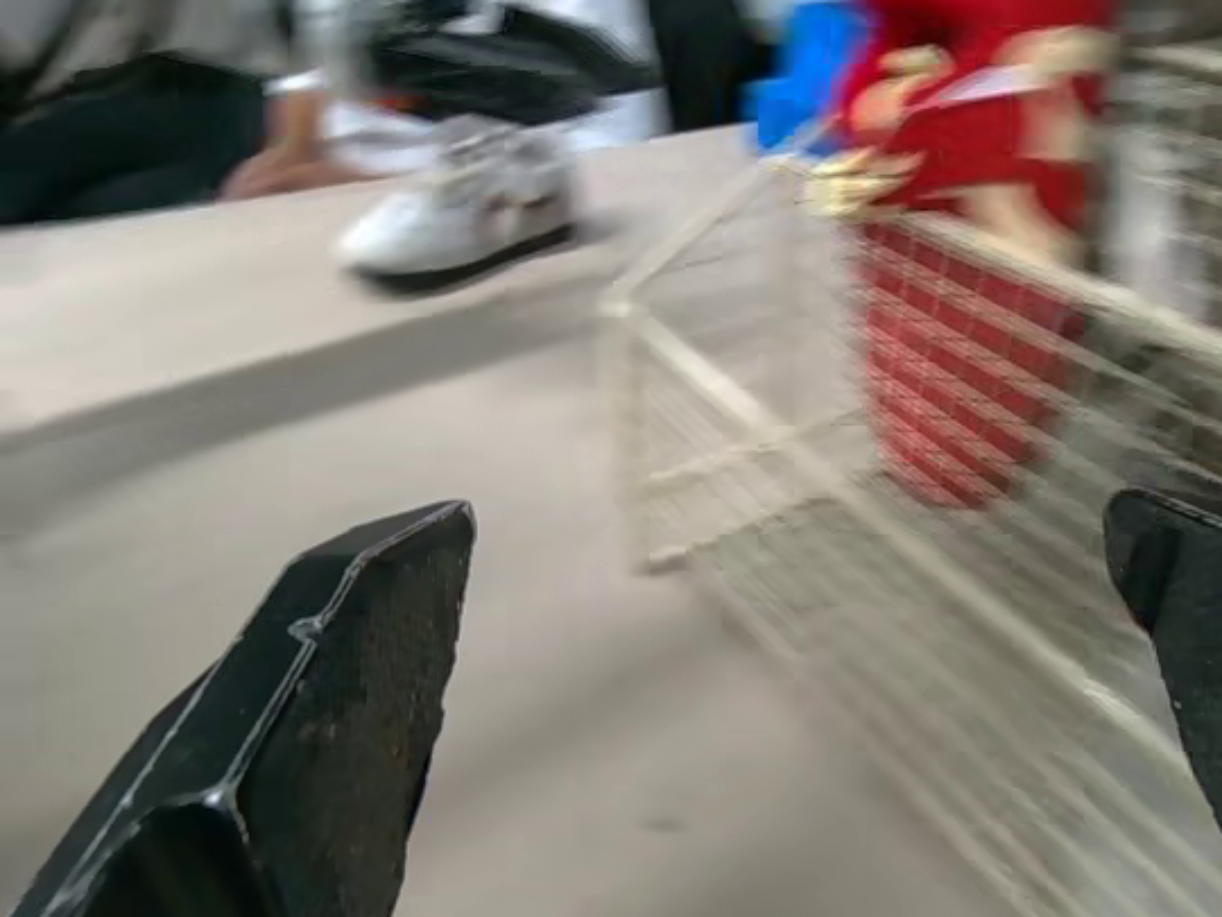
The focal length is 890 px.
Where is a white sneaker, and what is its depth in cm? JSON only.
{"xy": [474, 216], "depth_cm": 50.0}
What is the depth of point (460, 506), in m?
0.10
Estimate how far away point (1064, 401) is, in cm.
22.6
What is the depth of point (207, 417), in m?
0.39
